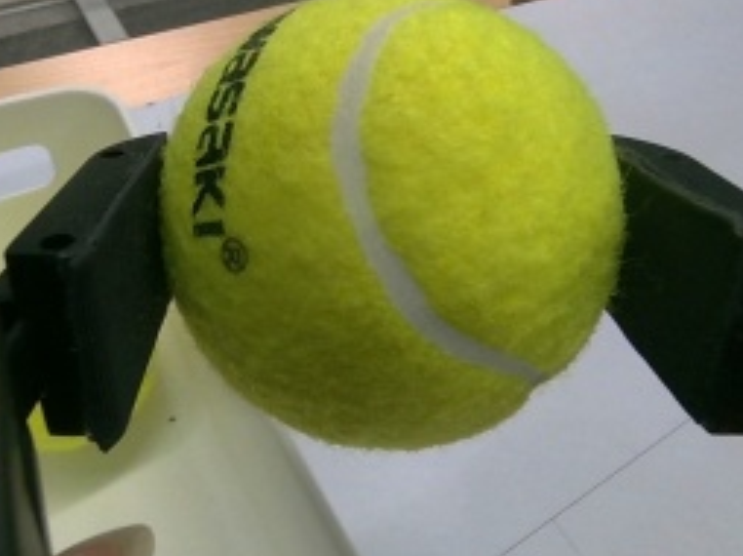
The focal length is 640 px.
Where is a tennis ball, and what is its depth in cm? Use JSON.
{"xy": [390, 191], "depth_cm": 7.4}
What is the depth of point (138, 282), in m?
0.090
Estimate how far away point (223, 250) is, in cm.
8.2
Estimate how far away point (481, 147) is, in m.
0.075
